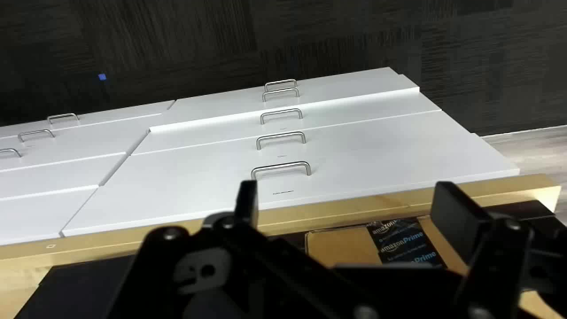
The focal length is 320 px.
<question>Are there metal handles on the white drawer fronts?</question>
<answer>Yes, the white drawer fronts have metal handles.</answer>
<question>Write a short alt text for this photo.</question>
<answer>White drawers with metal bar handles seen from above, with a black gripper in the foreground.</answer>
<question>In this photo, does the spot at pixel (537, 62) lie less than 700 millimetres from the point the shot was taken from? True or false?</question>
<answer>false</answer>
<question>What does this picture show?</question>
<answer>A black gripper is held in front of white drawers with silver handles, with a cardboard box below them and a dark carpeted floor beyond.</answer>
